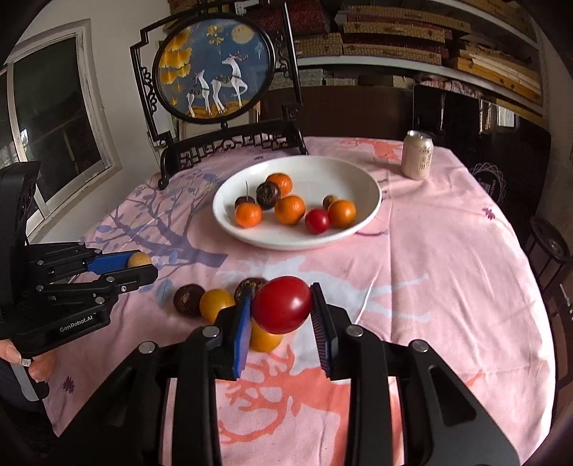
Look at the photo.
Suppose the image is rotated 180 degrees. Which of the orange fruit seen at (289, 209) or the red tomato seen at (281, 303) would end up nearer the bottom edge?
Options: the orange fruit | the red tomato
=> the orange fruit
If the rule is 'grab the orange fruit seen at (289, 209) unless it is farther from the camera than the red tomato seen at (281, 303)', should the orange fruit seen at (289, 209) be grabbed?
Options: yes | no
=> no
